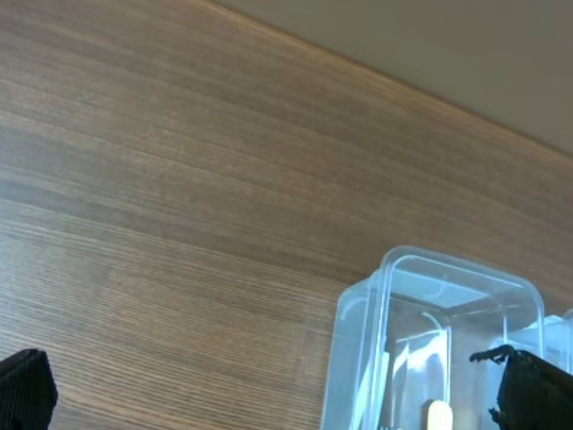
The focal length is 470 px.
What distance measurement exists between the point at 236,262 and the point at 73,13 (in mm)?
268

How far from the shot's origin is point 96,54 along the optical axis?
1.336 feet

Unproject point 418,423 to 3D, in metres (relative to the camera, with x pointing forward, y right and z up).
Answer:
(0.390, 0.109, -0.172)

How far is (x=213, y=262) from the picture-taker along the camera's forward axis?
1.250 feet

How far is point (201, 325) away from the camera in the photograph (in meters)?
0.363

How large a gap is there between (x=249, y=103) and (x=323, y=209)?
12.1 cm

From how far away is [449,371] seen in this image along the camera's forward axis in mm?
413

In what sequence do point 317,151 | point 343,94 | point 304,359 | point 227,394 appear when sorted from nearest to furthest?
1. point 227,394
2. point 304,359
3. point 317,151
4. point 343,94

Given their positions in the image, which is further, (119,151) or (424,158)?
(424,158)

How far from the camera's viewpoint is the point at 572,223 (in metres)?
0.514

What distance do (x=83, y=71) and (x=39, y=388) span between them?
36.8 cm

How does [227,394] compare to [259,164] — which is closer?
[227,394]

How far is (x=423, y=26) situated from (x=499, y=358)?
31.3cm

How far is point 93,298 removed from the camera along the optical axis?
345 millimetres

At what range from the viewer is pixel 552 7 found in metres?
0.389

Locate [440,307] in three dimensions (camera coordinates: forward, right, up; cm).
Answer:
(42.4, 13.8, -8.3)

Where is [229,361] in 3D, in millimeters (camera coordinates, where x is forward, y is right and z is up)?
(361, -44, -112)

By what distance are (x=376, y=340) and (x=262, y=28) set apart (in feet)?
1.076

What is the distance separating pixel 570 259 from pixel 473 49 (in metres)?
0.243

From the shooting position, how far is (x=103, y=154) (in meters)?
0.381

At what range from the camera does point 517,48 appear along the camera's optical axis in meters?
0.434

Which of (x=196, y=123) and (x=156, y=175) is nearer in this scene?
(x=156, y=175)

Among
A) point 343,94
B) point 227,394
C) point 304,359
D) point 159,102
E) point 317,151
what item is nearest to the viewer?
point 227,394
